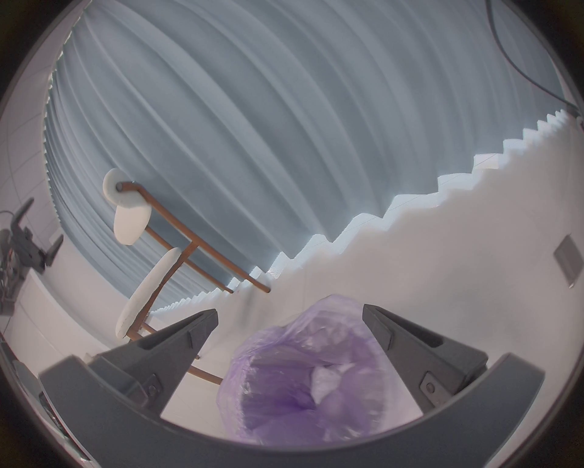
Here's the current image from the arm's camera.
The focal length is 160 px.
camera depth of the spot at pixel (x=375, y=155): 44 centimeters
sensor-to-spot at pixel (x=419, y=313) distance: 28 centimeters
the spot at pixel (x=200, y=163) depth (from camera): 46 centimeters
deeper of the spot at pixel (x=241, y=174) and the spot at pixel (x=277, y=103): the spot at pixel (x=241, y=174)
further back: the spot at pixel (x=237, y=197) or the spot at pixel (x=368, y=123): the spot at pixel (x=237, y=197)
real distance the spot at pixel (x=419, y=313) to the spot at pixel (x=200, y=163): 77 centimeters
